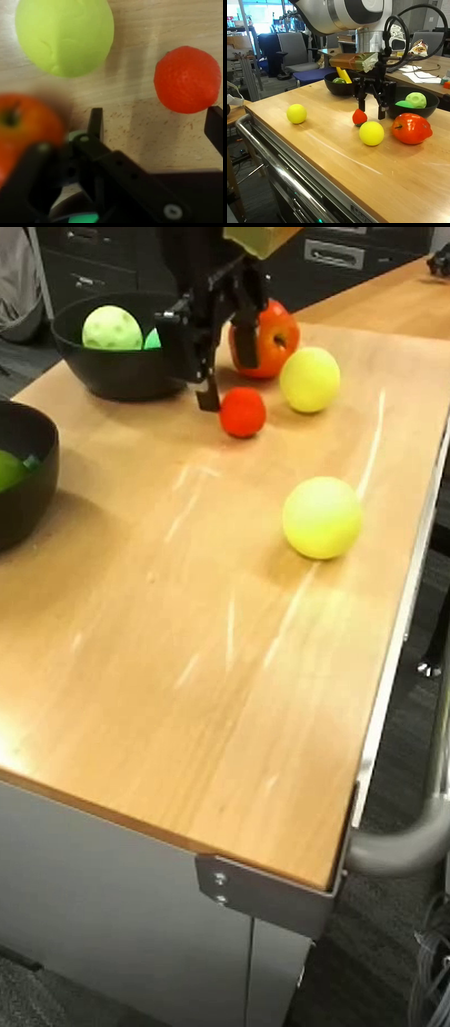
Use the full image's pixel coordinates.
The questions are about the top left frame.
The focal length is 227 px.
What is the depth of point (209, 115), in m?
0.15
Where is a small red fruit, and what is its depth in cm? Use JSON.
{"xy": [188, 80], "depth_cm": 13.4}
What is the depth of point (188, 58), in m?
0.14
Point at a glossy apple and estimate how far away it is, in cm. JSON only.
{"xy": [3, 145], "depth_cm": 13.9}
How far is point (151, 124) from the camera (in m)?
0.19
